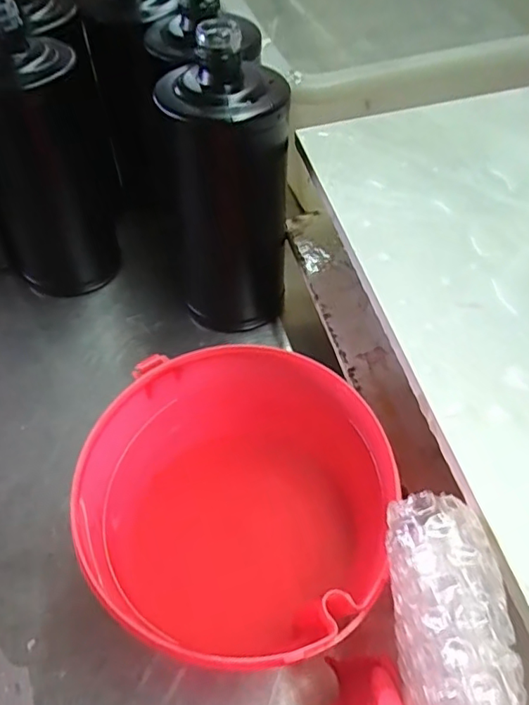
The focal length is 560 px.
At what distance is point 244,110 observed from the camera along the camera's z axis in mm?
313

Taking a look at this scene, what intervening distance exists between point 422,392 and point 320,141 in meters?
0.19

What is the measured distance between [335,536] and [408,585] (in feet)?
0.41

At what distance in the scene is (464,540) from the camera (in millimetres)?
185

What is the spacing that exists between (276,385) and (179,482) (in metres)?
0.08

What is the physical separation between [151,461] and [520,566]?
189mm

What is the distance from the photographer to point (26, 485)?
13.53 inches

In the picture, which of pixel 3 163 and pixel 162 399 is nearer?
pixel 162 399

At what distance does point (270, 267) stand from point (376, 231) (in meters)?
0.14

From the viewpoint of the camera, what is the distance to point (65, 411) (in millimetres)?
380

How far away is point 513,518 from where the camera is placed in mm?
204

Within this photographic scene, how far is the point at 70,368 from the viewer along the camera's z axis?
0.40 m

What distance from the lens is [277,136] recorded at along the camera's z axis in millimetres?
339

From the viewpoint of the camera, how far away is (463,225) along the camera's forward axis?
297 millimetres

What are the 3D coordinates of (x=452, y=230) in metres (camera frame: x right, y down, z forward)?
(0.100, -0.065, 0.294)

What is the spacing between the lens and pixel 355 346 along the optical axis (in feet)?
1.11

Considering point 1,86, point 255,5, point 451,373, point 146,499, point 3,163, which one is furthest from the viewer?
point 255,5

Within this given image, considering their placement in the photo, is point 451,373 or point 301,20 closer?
point 451,373

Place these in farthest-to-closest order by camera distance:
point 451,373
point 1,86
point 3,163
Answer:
1. point 3,163
2. point 1,86
3. point 451,373

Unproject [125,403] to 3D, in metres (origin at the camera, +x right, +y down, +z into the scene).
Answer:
(-0.069, 0.025, 0.276)

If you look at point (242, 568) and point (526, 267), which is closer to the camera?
point (526, 267)

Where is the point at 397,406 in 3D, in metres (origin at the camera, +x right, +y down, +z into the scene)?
(0.074, 0.030, 0.310)

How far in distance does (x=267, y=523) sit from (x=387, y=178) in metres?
0.21
